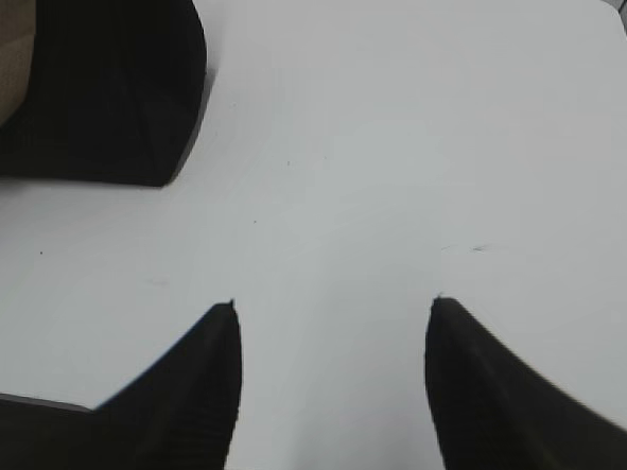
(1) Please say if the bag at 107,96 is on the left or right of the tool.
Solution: Left
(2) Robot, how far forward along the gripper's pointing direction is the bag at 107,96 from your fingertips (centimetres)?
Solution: Approx. 26.1 centimetres
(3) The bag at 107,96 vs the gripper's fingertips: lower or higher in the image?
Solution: Higher
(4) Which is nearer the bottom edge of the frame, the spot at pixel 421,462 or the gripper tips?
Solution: The spot at pixel 421,462
